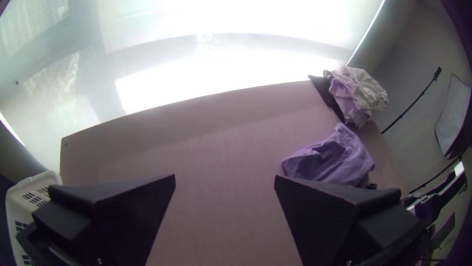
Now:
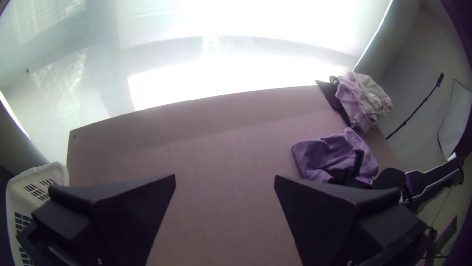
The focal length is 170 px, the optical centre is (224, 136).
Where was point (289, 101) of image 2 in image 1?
[281, 98]
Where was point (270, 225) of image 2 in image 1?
[263, 226]
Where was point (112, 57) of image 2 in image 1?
[100, 61]
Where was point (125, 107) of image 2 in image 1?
[115, 111]
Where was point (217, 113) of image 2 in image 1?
[207, 113]
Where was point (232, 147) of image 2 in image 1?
[223, 148]
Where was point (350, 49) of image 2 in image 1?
[344, 43]
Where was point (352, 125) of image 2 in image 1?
[346, 121]
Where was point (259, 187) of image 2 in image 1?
[251, 189]
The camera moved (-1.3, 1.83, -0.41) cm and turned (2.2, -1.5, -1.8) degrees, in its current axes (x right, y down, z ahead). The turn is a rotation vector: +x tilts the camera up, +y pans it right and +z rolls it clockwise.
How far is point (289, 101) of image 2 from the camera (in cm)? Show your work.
Same point in image 1: (281, 98)
Lens distortion: too large to triangulate
Estimated depth ≈ 53.1 cm
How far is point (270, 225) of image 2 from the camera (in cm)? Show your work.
Same point in image 1: (263, 226)
Lens distortion: too large to triangulate
Estimated depth ≈ 30.5 cm
